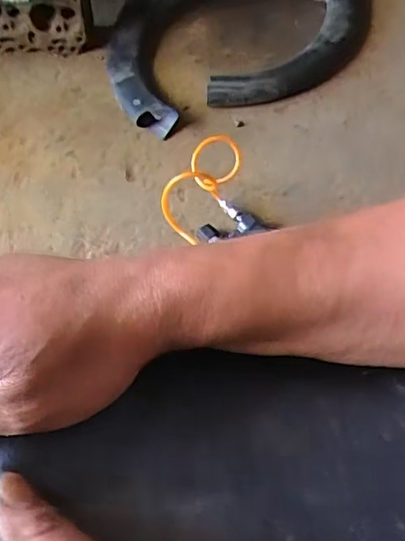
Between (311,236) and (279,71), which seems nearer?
(311,236)

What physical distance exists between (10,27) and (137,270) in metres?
1.29

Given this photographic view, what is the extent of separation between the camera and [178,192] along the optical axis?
114.8cm

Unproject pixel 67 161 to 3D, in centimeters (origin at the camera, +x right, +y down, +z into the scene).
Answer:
(-29.9, -23.9, 119.3)

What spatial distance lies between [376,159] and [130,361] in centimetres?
112.5

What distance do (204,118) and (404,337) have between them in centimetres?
108.7

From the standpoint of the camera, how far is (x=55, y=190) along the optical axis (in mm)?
1157

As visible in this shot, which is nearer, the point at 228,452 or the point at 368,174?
the point at 228,452

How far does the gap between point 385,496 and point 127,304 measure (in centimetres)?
15.0

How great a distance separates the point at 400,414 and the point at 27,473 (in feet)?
0.61

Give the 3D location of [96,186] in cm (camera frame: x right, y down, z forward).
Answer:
(-23.0, -17.9, 116.3)

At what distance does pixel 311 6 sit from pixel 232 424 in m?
1.48

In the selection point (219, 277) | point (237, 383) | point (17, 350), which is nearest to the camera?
point (17, 350)

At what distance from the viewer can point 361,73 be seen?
135.0cm

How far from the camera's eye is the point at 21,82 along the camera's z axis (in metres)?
1.34

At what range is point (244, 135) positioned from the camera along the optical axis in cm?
121.3

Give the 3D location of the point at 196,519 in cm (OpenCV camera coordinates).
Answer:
(-0.2, 11.5, 24.0)

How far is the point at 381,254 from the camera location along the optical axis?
0.841 feet

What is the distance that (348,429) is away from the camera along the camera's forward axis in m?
0.27

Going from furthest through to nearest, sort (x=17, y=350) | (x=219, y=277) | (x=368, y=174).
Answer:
(x=368, y=174) → (x=219, y=277) → (x=17, y=350)

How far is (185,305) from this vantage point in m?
0.24

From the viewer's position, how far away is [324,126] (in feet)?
4.11

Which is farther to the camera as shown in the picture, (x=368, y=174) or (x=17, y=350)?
(x=368, y=174)
